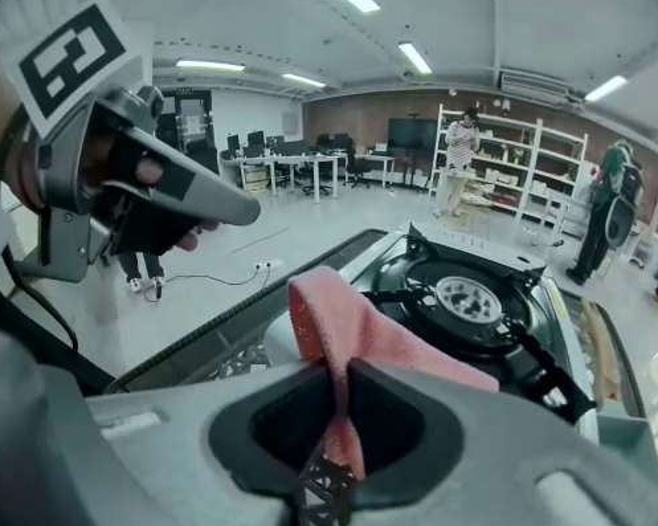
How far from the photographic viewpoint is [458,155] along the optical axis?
7.383 feet

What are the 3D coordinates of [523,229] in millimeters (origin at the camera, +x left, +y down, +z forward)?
(-3104, -525, 2347)

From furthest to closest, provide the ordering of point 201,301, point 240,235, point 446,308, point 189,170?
1. point 240,235
2. point 201,301
3. point 446,308
4. point 189,170

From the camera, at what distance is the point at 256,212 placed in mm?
157

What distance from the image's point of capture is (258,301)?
1.012ft

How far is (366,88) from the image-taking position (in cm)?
402.9

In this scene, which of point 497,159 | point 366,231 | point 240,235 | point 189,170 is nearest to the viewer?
point 189,170

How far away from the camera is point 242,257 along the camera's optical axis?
1.800 metres

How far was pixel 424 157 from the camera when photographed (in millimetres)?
4020

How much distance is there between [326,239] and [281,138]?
2770 mm

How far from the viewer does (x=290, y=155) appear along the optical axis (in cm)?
312.5

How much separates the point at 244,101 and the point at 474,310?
6.568 m

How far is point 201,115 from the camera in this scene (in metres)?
3.875

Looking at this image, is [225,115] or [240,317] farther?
[225,115]

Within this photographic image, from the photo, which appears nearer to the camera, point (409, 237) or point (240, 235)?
point (409, 237)

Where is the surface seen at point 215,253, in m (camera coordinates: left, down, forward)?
(1.148, -0.090, 1.880)

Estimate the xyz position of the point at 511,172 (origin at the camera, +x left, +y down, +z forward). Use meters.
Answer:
(-3.658, -1.824, 2.885)

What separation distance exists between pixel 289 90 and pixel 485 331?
22.476ft

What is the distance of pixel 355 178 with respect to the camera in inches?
187.65

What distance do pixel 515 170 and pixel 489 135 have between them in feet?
2.891

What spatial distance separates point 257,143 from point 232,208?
4.394 meters

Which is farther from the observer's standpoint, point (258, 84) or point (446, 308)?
point (258, 84)

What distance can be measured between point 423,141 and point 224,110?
5049mm
